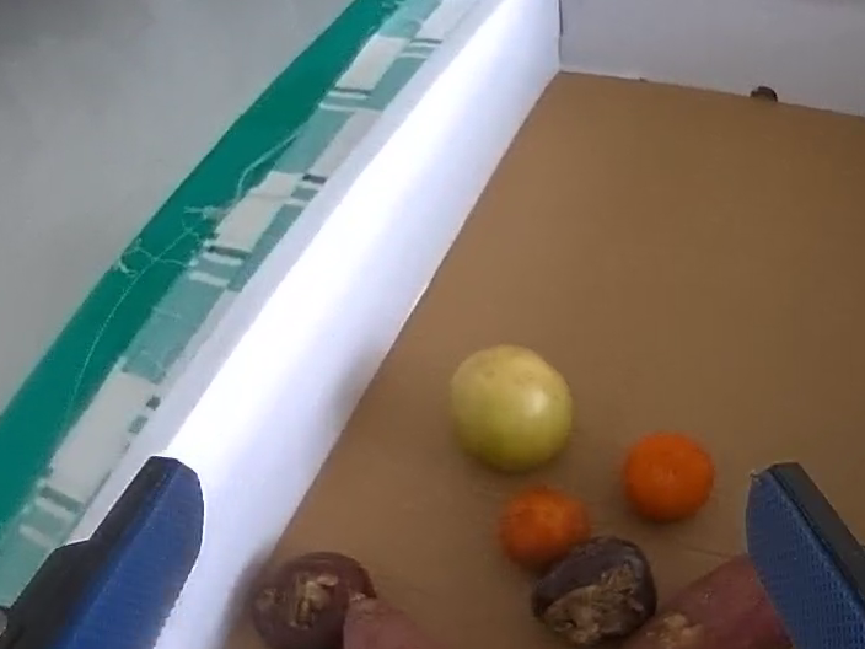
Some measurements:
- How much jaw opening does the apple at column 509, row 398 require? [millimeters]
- Approx. 46 mm
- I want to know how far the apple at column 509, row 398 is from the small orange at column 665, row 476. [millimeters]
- Approx. 65 mm
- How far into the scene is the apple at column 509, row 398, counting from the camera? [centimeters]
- Approx. 27.4 cm
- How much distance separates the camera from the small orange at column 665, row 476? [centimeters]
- Approx. 26.4 cm
